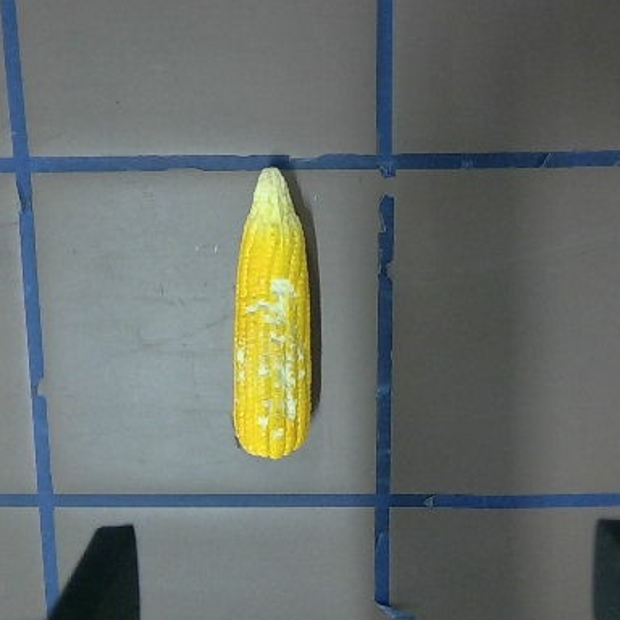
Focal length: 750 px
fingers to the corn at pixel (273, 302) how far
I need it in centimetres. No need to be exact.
30

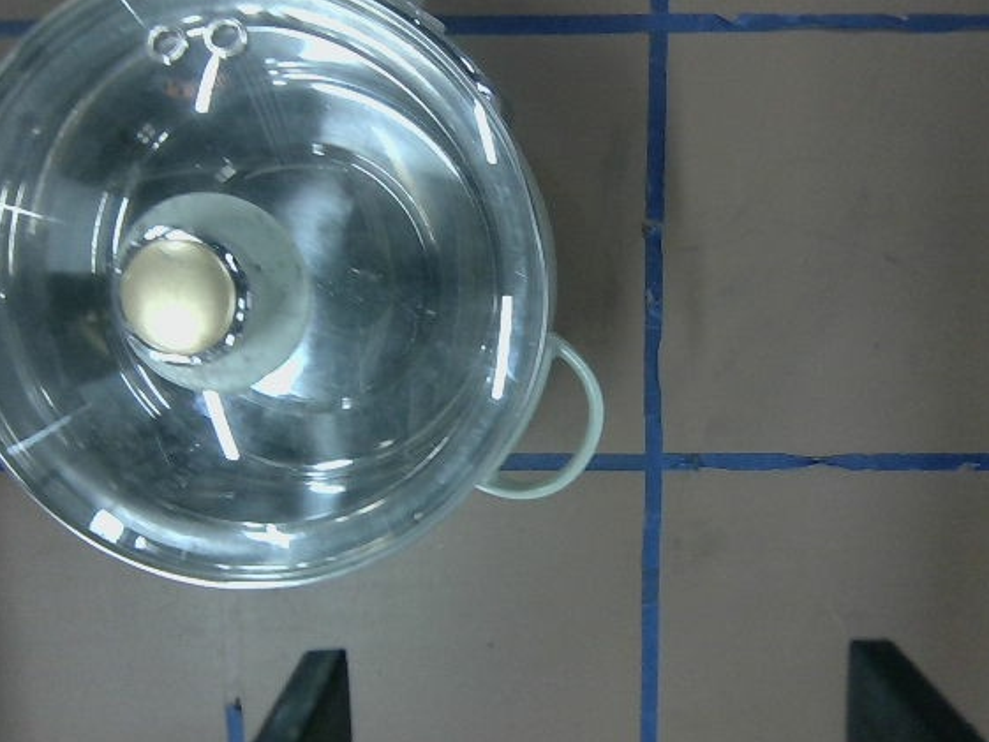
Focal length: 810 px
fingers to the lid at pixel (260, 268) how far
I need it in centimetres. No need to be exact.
18

